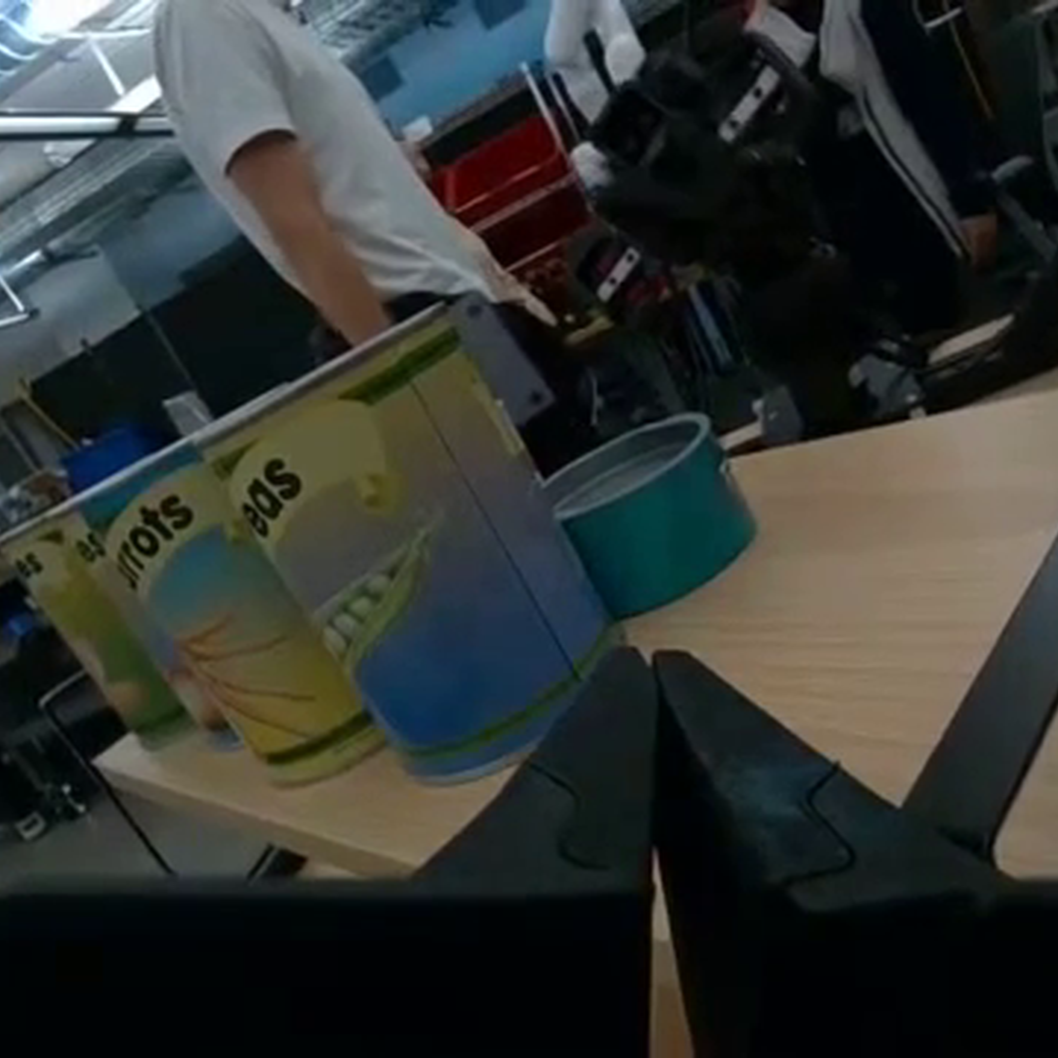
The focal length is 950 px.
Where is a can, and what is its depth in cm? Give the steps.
Position in the image: (183, 556)
Endpoints: (123, 471), (325, 774)
Span in pixels = √((325 - 123)² + (774 - 471)²) = 364 px
True span ≈ 9.8 cm
Depth = focal length · true span / span in pixels = 950 · 9.8 / 364 = 25.6 cm
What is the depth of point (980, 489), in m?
0.242
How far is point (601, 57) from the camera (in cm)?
247.7
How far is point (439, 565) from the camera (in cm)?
20.5
